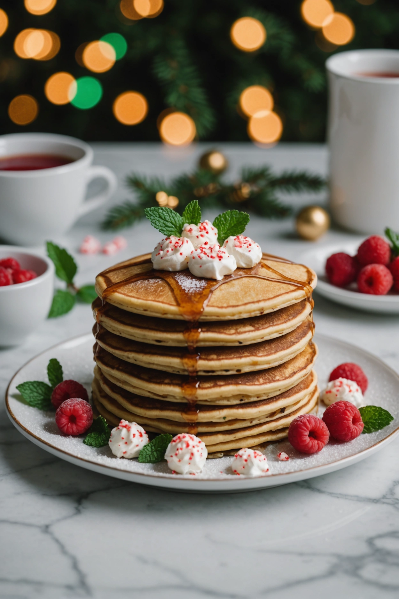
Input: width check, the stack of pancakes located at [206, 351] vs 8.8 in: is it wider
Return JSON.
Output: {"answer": false}
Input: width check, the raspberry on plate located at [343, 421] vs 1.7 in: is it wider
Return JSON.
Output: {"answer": false}
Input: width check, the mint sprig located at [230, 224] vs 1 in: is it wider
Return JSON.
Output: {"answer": false}
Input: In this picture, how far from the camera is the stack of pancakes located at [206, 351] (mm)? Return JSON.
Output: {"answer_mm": 504}
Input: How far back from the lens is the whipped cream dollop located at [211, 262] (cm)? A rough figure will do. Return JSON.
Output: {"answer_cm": 52}
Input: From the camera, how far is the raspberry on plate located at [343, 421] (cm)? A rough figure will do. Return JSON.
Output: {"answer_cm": 52}
